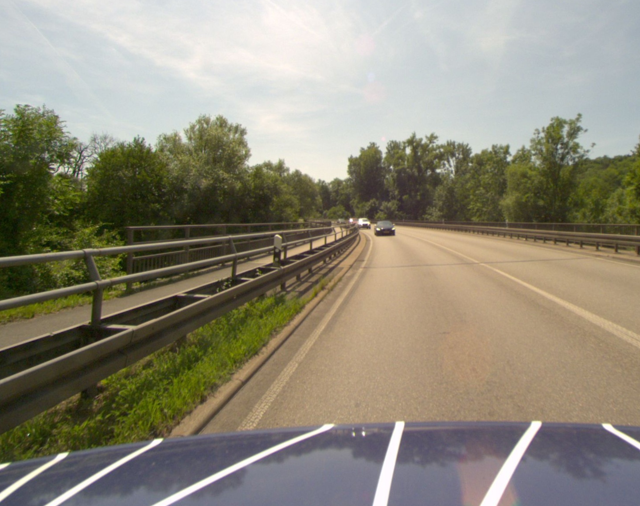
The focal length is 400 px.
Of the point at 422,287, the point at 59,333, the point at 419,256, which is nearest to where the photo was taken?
the point at 59,333

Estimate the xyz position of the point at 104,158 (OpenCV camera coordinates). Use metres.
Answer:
(-16.51, -7.68, 35.98)

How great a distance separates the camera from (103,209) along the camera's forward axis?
118 ft

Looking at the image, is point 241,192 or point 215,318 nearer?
point 215,318

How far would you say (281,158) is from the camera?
3158 inches

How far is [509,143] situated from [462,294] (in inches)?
1897

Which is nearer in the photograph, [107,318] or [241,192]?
[107,318]

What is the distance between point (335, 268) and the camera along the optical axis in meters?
13.6

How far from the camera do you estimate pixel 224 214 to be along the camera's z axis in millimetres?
37935

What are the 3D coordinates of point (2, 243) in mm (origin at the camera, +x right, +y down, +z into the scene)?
(-6885, -281, 10752)

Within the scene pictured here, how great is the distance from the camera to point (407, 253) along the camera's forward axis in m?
18.3

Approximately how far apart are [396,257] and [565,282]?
833cm

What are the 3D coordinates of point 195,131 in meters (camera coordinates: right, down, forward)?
(-12.43, -12.90, 45.09)

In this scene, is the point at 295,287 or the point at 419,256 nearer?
the point at 295,287

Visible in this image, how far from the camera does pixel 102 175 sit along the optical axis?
36.2m

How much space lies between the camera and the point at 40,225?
36.5 feet

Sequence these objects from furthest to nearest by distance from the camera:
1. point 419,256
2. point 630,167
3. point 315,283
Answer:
point 630,167
point 419,256
point 315,283

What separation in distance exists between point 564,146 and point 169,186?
112 feet

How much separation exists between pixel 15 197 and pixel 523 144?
54.2 m

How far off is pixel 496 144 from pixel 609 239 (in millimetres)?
42815

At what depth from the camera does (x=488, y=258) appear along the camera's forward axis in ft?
46.7

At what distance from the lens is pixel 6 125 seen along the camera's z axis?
33.6 ft

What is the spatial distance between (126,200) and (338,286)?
33.4 metres
